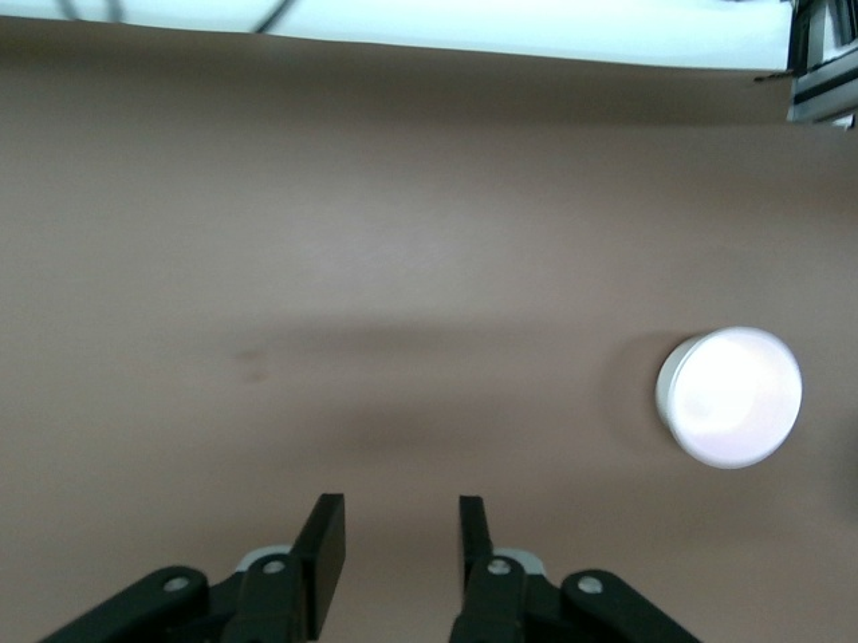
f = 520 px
The distance between the lens and the pink bowl at pixel <729, 397> is 0.49 metres.
From the image, the width of the pink bowl at pixel <729, 397> is estimated at 0.13 metres.
